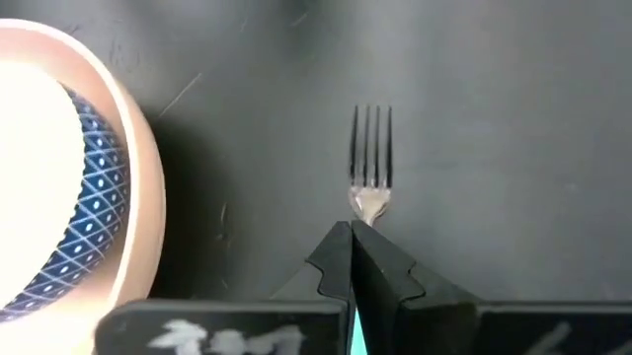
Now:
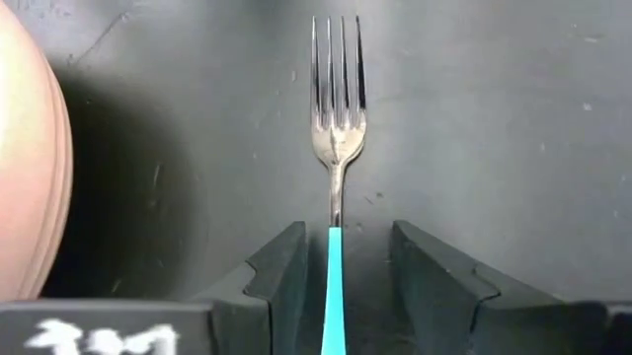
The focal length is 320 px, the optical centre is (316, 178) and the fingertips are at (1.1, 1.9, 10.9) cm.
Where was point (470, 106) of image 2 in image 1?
[475, 178]
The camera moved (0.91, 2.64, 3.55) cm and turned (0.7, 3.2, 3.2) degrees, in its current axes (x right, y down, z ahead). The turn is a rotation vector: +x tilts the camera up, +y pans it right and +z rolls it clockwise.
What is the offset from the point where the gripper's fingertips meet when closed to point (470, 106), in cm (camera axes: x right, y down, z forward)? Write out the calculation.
Same point in image 1: (475, 178)
Lens distortion: small
Corrected for the turn = (475, 178) rotated by (-0.7, -3.2, -3.2) degrees = (453, 174)
Shift in y = 174 − 106 = 68 px
Pixels from centre = 174 − 178 = -4 px
Depth = (focal length × move down − pixels from centre × move ahead) ÷ shift = (320 × 2.64 − (-4) × 3.55) ÷ 68 = (844.8 − (-14.2)) ÷ 68 = 859 ÷ 68 = 12.6 cm
Right of the camera = (x − centre x) × depth ÷ focal length = (470 − 316) × 12.6 ÷ 320 = 6.1 cm
Down from the camera = (y − centre y) × depth ÷ focal length = (106 − 178) × 12.6 ÷ 320 = -2.8 cm
From the fingertips = (right, down, depth) − fingertips = (6.1, -2.8, 12.6) − (1.1, 1.9, 10.9) = (5.0, -4.7, 1.7) cm
Between the fingers? no
